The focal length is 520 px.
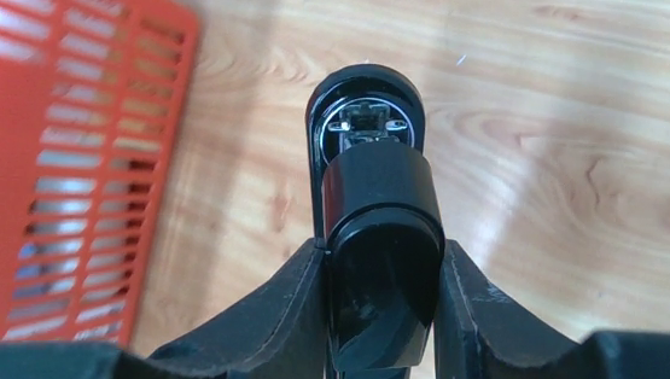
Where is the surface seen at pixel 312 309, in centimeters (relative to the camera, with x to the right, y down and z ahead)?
(-0.5, 2.7, 11.7)

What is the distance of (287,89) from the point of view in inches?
14.42

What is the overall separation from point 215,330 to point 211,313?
0.335m

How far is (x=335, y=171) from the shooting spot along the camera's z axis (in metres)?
0.147

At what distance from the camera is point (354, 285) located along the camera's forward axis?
131 millimetres

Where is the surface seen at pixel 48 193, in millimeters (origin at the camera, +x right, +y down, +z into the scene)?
(-183, 3, 349)

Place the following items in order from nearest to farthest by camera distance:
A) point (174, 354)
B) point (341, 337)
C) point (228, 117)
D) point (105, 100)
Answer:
point (174, 354) < point (341, 337) < point (105, 100) < point (228, 117)

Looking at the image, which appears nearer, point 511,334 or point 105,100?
point 511,334

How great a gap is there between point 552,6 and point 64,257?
35.0cm

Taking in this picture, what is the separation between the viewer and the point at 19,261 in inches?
13.69

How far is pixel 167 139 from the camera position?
1.371ft

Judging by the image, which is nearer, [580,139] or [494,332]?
[494,332]

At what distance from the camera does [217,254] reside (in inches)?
15.84

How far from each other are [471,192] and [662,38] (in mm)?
120

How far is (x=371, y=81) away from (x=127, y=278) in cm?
33.3

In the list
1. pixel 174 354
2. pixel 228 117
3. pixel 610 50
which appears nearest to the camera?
pixel 174 354

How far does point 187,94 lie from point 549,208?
29.5 cm

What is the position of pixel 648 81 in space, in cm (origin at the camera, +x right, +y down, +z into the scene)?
(15.0, -5.2, 23.5)

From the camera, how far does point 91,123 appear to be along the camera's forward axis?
359mm

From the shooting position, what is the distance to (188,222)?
1.387 feet

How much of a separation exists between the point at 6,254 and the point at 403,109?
0.292m

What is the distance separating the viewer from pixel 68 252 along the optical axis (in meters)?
0.375

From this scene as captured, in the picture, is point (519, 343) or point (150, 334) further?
point (150, 334)
